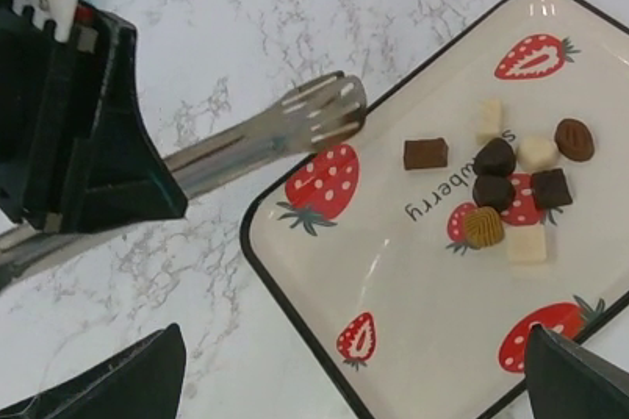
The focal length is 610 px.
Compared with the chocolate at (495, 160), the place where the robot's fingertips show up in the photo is lower.
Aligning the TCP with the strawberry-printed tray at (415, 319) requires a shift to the right.
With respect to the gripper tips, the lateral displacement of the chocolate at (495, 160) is 10.9 centimeters right.
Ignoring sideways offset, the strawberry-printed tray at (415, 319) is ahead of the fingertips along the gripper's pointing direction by 18.0 centimeters.
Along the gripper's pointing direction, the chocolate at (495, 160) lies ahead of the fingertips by 28.3 centimeters.
